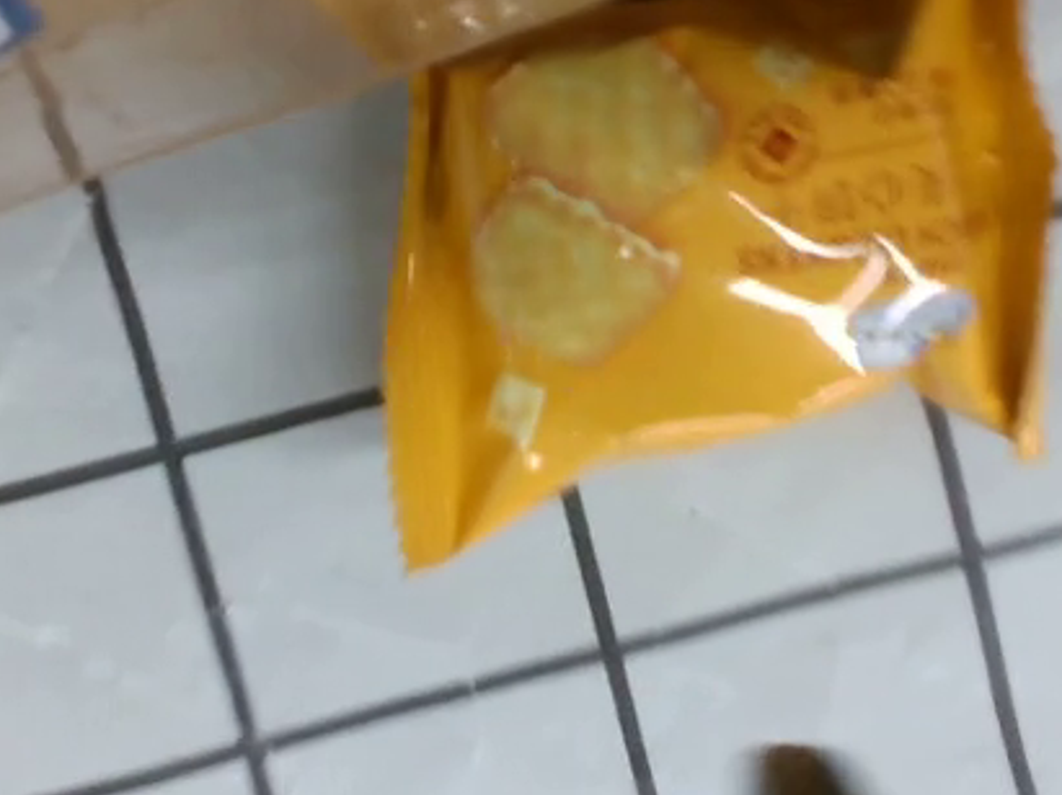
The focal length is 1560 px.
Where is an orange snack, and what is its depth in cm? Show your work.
Position in the image: (698, 243)
Edges: (396, 278), (1050, 151)
Span in the image = √((1050 - 396)² + (278 - 151)²) = 666 px
True span ≈ 7.8 cm
Depth = focal length × true span / span in the image = 1560 × 7.8 / 666 = 18.3 cm
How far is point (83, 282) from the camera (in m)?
0.200
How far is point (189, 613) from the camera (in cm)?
20.4
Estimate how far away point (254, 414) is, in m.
0.202
